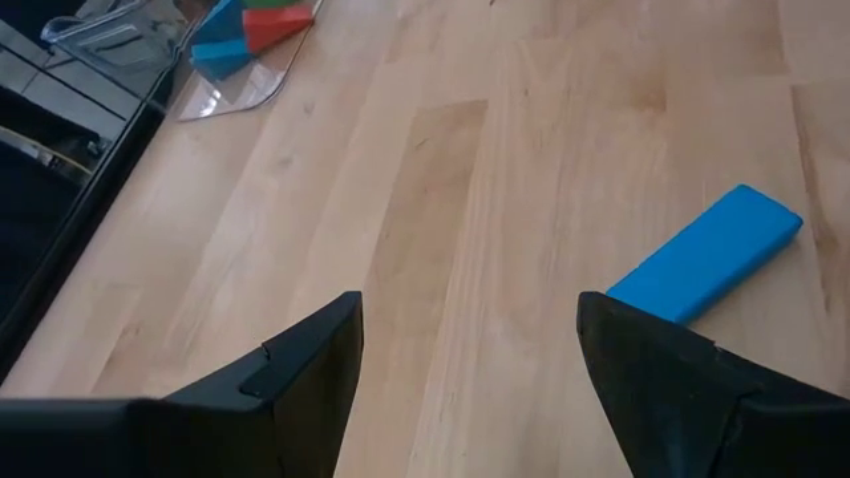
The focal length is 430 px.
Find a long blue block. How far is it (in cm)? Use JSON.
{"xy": [741, 231], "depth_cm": 15.4}
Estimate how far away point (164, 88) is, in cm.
41.6
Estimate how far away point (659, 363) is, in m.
0.073
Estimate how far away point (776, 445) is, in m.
0.052
